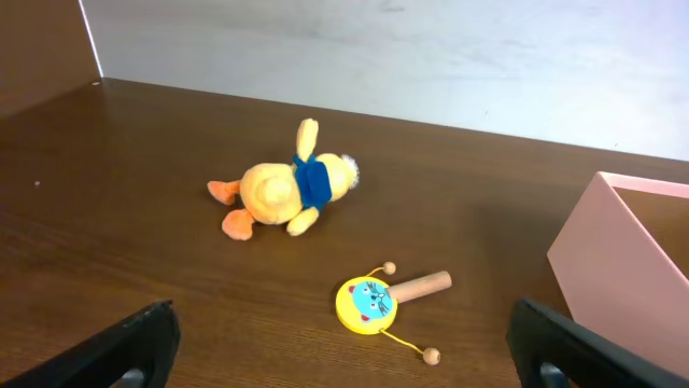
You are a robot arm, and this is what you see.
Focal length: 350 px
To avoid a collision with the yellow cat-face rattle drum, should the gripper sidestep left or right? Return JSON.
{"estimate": "left"}
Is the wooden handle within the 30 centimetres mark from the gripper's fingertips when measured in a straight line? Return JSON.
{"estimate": true}
